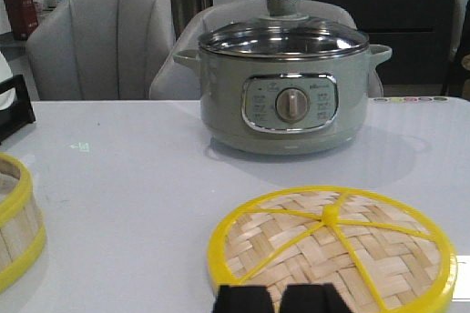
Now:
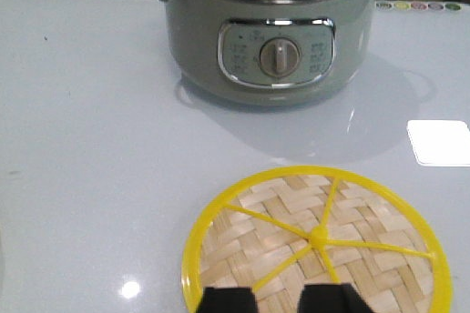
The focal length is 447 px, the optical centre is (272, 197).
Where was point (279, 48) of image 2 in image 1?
[291, 96]
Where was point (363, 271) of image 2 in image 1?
[373, 242]
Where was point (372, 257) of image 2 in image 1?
[380, 233]
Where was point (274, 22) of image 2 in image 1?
[287, 75]
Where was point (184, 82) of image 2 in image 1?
[212, 145]
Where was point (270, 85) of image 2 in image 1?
[286, 130]
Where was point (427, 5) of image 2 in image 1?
[418, 98]
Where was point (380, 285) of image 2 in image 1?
[389, 252]
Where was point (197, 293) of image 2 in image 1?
[221, 267]
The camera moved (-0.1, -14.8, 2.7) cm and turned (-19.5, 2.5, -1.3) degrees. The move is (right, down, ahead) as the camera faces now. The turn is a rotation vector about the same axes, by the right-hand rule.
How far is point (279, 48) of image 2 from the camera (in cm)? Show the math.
Same point in image 1: (291, 96)
Lens distortion: small
Corrected for the turn = (291, 96) rotated by (19.5, -2.5, 1.3) degrees = (277, -84)
Disparity in y = -84 − 48 = -132 px
Pixels from centre = -84 − 197 = -281 px
Depth = (focal length × move down − pixels from centre × move ahead) ÷ disparity = (447 × (-14.8) − (-281) × 2.7) ÷ (-132) = (-6615.6 − (-758.7)) ÷ (-132) = -5856.9 ÷ (-132) = 44.4 cm
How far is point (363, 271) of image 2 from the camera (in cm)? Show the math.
Same point in image 1: (373, 242)
Lens distortion: small
Corrected for the turn = (373, 242) rotated by (19.5, -2.5, 1.3) degrees = (355, 90)
Disparity in y = 90 − 271 = -181 px
Pixels from centre = 90 − 197 = -107 px
Depth = (focal length × move down − pixels from centre × move ahead) ÷ disparity = (447 × (-14.8) − (-107) × 2.7) ÷ (-181) = (-6615.6 − (-288.9)) ÷ (-181) = -6326.7 ÷ (-181) = 35.0 cm
